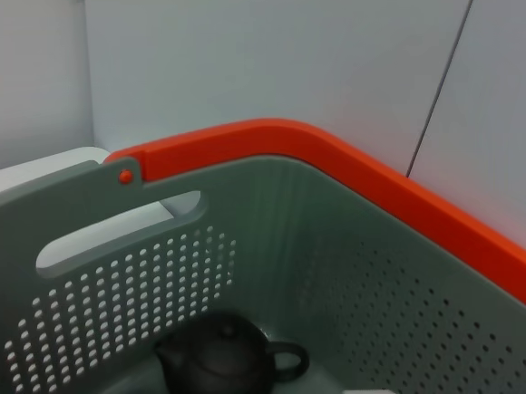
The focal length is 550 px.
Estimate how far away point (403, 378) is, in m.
0.375
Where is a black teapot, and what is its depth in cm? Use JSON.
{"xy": [219, 353], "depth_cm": 37.8}
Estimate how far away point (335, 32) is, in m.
0.348
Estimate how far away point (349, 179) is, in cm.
35.0
